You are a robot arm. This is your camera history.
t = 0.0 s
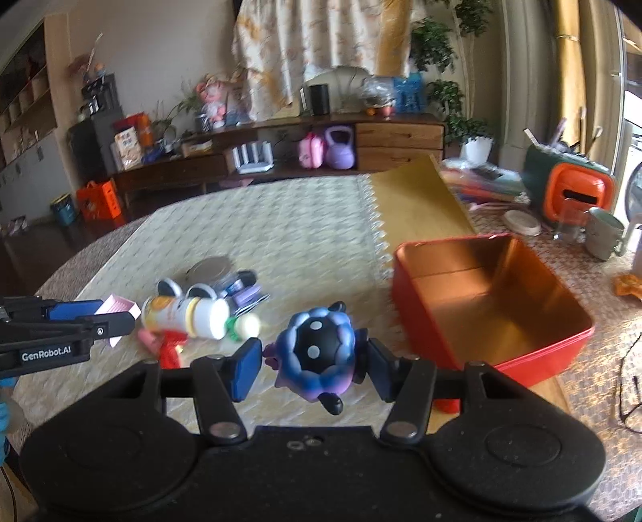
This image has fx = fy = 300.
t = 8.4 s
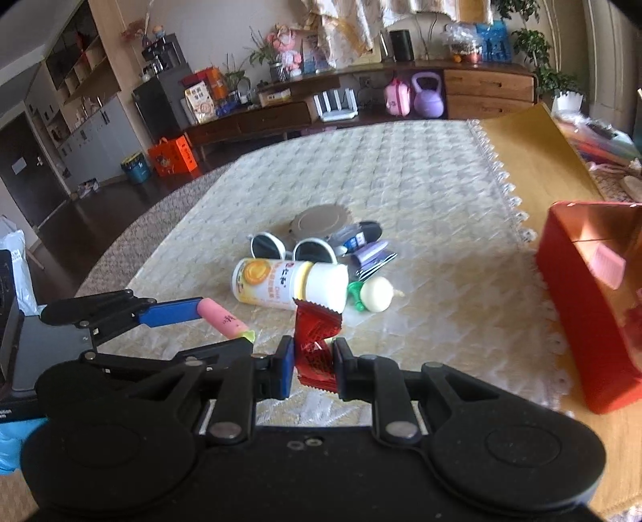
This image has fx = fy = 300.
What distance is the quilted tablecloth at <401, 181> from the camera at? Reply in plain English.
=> I'd say 0.405 meters.
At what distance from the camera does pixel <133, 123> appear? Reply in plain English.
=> Pixel <133, 123> sits about 2.281 meters away.
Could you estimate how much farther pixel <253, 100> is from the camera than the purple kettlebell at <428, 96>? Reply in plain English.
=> Close to 0.496 meters.
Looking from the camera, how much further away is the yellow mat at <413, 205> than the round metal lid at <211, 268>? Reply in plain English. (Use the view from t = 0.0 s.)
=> 0.152 meters, approximately.
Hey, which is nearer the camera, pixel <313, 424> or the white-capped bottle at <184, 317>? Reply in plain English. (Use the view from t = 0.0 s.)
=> That's pixel <313, 424>.
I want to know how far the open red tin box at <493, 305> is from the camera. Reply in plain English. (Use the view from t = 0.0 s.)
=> It's roughly 0.320 meters from the lens.
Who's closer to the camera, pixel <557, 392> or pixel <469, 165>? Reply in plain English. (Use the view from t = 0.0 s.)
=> Pixel <557, 392>.
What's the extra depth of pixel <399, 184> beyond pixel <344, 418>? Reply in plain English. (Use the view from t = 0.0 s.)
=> It's 0.393 meters deeper.
